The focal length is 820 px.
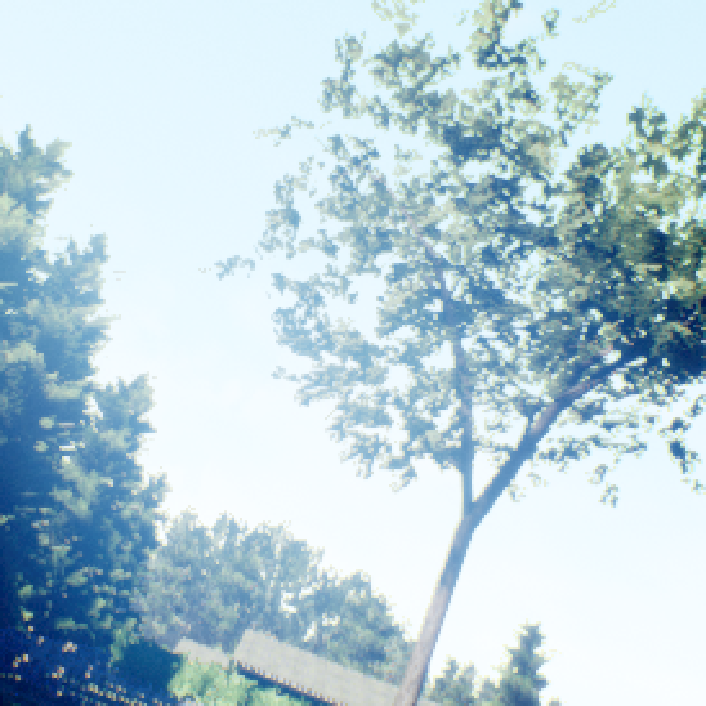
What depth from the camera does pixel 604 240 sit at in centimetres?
2213

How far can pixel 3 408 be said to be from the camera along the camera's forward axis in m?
21.5

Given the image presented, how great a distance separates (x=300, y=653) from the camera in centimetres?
5509

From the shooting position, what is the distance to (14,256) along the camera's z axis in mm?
18548

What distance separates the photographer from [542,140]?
2091 centimetres

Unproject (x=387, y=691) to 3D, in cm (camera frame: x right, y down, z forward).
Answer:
(190, 2173, 5418)

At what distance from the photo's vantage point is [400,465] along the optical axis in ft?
79.9

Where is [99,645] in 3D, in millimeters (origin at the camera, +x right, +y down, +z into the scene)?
(-13500, 15438, 42392)

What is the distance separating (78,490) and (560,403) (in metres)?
22.7

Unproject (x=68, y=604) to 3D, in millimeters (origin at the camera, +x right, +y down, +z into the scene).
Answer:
(-12741, 11188, 35513)

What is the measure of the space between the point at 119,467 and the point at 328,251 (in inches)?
690

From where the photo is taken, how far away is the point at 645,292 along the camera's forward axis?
21.1 meters

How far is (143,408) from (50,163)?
68.2 feet

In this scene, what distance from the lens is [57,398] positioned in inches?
876

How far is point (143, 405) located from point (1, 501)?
18227mm

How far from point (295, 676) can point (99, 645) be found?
13198 mm

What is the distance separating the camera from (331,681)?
170ft
